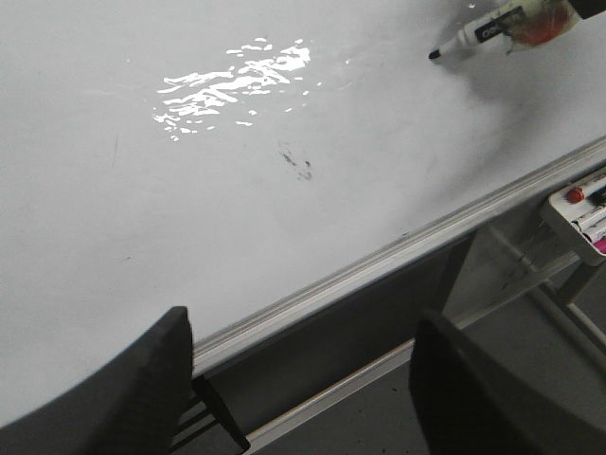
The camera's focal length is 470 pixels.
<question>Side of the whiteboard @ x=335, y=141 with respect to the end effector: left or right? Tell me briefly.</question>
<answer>That's right.</answer>
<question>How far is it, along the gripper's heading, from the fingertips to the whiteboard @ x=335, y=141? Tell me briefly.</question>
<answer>Looks like 191 mm.</answer>
